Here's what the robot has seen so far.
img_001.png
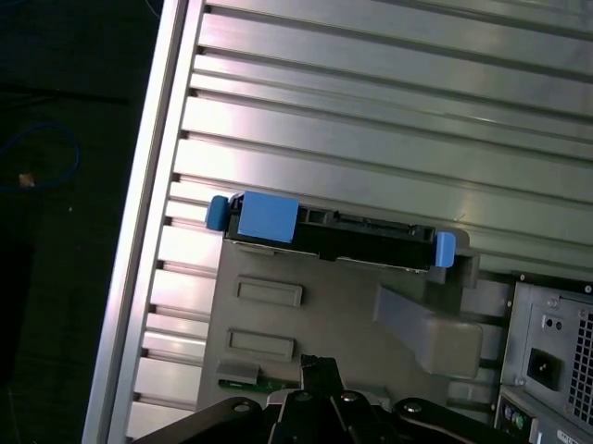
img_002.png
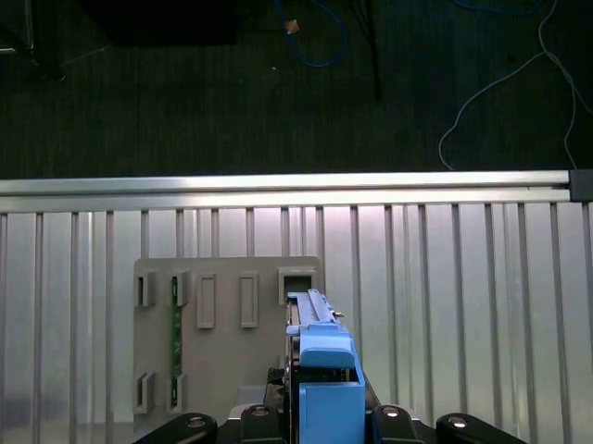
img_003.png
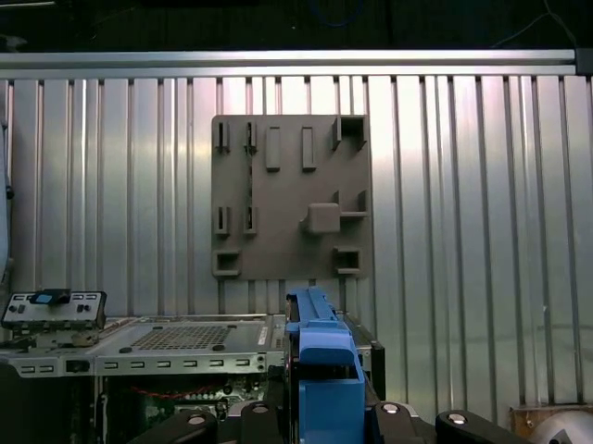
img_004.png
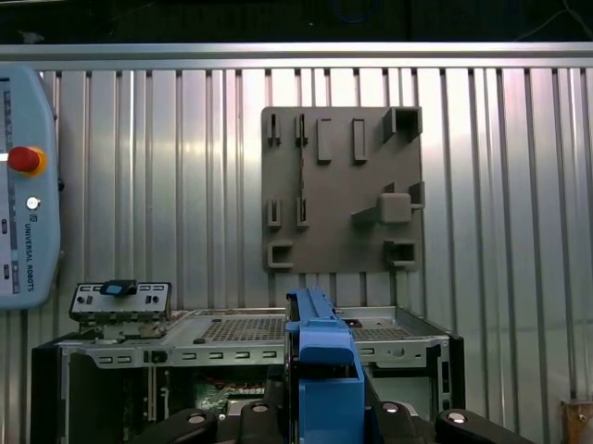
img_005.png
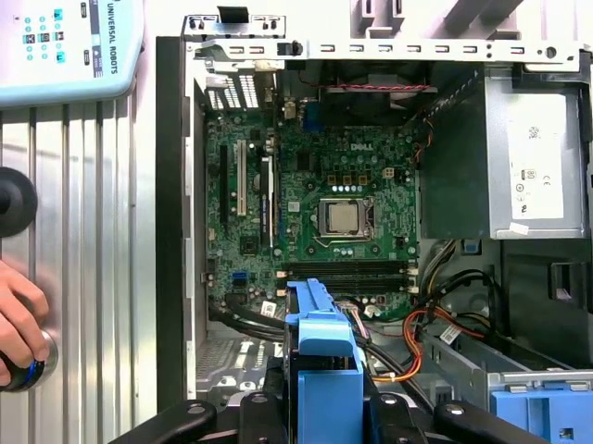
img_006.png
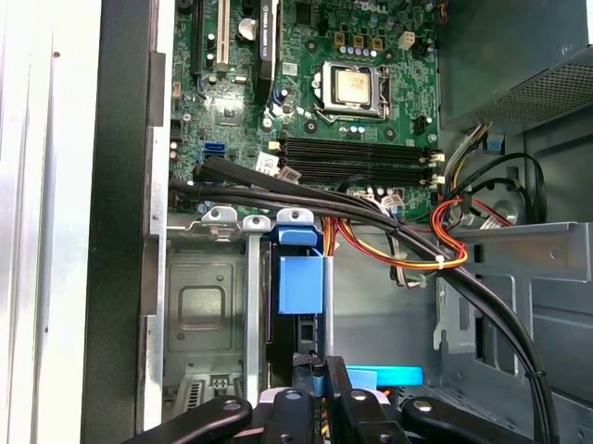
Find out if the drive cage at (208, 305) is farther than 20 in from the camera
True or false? false
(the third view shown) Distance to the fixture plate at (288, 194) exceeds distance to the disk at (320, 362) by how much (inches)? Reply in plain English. The fixture plate at (288, 194) sits 14.2 in further back.
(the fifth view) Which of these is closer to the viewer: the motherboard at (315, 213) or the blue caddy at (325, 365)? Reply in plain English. The blue caddy, by the look of it.
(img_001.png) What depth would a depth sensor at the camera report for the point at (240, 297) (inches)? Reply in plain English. 12.5 in.
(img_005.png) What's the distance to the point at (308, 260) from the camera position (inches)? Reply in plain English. The depth is 16.6 in.
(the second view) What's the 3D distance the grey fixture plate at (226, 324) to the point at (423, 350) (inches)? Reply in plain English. I'd say 8.9 in.
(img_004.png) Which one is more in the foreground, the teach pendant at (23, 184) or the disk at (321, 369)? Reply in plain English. The disk is in front.
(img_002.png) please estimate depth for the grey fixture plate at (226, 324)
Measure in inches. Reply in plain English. Somewhere near 15.8 in.
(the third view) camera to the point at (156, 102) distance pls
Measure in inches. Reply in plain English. Looks like 19.2 in.
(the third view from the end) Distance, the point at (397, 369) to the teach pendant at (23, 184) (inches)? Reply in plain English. I'd say 18.1 in.
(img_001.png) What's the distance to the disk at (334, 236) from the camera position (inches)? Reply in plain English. It's about 6.9 in away.
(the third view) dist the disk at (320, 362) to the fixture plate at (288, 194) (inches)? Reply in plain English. Best guess: 14.6 in.
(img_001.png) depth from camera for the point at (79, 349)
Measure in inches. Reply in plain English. Somewhere near 44.2 in.
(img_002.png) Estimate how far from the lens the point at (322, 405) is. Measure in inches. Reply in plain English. I'd estimate 4.4 in.
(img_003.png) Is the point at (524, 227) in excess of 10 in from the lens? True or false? true
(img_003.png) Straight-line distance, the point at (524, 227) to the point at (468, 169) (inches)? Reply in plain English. That's roughly 4.4 in.
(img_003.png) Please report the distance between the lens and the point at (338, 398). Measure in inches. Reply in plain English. Somewhere near 4.5 in.
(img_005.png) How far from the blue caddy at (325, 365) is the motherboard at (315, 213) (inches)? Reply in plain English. Close to 12.3 in.
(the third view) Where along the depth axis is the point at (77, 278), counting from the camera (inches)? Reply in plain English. Roughly 18.6 in.
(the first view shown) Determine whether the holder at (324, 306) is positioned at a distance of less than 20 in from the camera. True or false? true
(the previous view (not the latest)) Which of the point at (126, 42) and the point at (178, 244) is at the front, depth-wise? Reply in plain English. Going with the point at (178, 244).
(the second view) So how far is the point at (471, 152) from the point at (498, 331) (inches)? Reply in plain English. About 38.9 in, straight-line.
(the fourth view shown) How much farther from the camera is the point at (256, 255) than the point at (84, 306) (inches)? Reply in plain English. It's 5.5 in farther away.
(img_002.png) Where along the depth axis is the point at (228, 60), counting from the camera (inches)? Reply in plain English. The camera is 48.8 in from the point at (228, 60).
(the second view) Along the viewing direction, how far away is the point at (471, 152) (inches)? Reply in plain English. The depth is 49.4 in.
